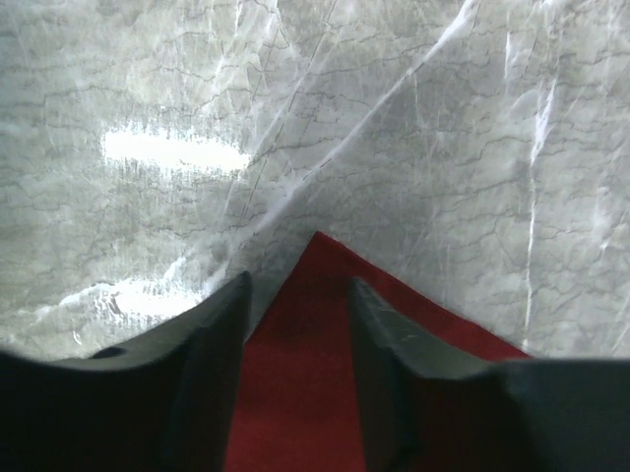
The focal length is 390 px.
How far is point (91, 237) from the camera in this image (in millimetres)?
144

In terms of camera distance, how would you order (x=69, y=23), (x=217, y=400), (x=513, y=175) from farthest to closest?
(x=513, y=175) > (x=69, y=23) > (x=217, y=400)

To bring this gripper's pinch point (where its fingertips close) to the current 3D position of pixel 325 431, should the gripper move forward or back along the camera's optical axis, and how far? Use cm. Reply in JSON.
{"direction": "forward", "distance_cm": 2.3}

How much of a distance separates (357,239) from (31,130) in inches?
4.88

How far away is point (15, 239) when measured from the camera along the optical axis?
141 mm

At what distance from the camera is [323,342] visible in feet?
0.532

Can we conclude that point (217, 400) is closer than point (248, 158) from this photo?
Yes

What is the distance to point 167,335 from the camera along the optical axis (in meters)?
0.086

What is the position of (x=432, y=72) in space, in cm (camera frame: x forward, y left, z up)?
(14.0, -4.4, 6.1)

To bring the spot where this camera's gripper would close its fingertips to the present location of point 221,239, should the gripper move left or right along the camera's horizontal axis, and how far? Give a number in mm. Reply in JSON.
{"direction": "left", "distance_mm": 29}

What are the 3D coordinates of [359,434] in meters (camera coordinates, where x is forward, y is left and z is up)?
(0.175, -0.021, -0.090)

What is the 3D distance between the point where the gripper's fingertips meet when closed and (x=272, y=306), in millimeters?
16

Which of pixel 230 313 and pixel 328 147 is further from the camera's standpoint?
pixel 328 147

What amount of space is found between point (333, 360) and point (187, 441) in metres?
0.092

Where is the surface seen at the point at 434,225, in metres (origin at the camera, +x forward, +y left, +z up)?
(0.155, -0.049, 0.005)

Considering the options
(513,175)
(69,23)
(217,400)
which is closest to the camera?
(217,400)

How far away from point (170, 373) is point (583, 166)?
6.62 inches

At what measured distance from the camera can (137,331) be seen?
15.4 centimetres

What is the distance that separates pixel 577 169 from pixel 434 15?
0.084 m

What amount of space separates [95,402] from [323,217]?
10.9 cm

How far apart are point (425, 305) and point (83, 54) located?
158mm

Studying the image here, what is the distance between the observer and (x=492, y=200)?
0.154 metres

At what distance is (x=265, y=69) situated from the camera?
13.5cm

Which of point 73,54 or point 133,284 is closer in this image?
point 73,54

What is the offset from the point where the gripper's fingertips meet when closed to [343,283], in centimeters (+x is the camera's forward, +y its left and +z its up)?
(0.7, -1.8, -0.1)

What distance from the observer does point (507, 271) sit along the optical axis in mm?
162

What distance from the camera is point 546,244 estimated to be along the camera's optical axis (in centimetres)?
16.1
